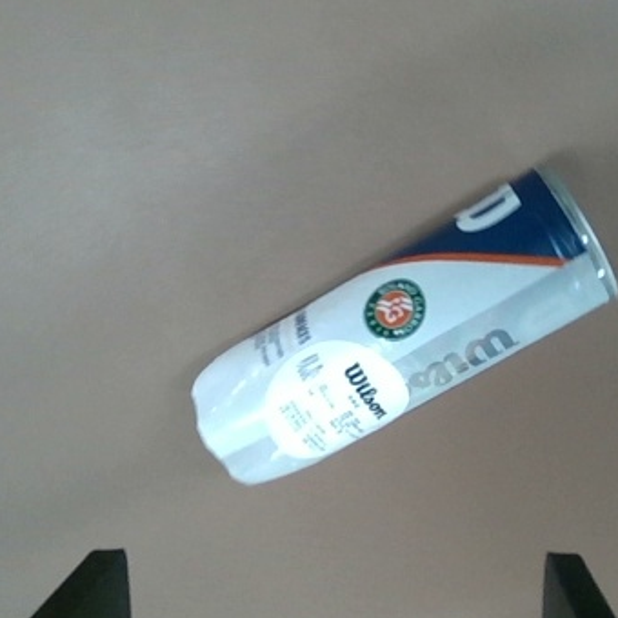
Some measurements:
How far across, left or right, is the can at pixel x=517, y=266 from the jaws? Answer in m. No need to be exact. Right: 0.07 metres
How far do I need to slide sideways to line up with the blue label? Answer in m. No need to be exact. Right: 0.07 metres
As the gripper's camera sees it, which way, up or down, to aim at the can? Up
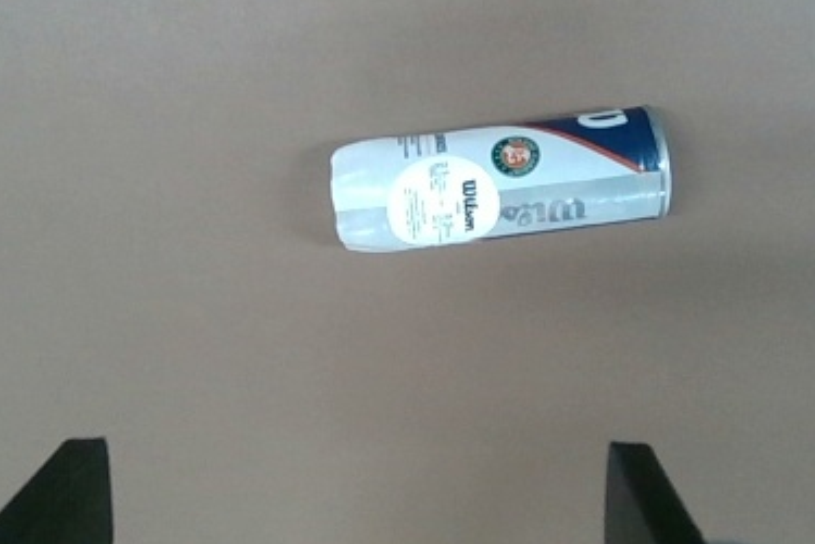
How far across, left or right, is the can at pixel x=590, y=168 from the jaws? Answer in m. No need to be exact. Right: 0.12 metres
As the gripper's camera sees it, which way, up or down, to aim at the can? Up
